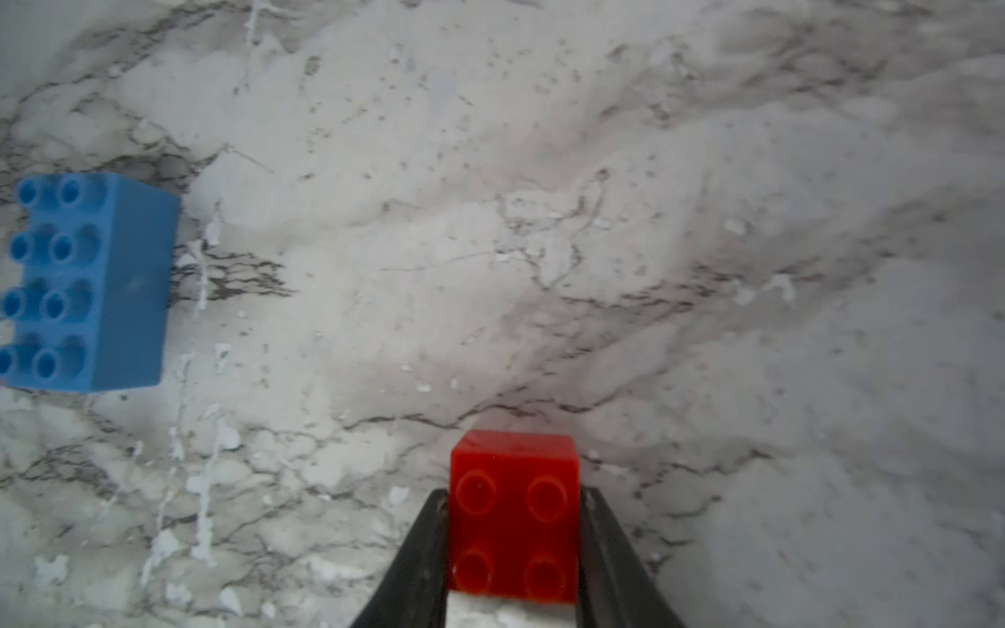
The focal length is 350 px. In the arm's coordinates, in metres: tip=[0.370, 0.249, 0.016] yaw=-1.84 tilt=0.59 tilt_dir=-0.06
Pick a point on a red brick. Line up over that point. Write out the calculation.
Red brick: at (515, 515)
Where the gripper would land: (507, 512)
Error right in the picture ≈ 0.004 m
Error up in the picture ≈ 0.005 m
Picture right, in the arm's axes = (cos(yaw), sin(yaw)) = (cos(-1.84), sin(-1.84)) = (-0.266, -0.964)
Picture up, in the arm's axes = (-sin(yaw), cos(yaw)) = (0.964, -0.266)
Move = error right · picture right + error up · picture up = 0.004 · (-0.266, -0.964) + 0.005 · (0.964, -0.266) = (0.004, -0.005) m
Goal = tip + move = (0.370, 0.249) + (0.004, -0.005) = (0.374, 0.244) m
Distance to move = √(0.004² + (-0.005)²) = 0.006 m
Lined up before moving (within 0.02 m)? 0.006 < 0.02, so yes
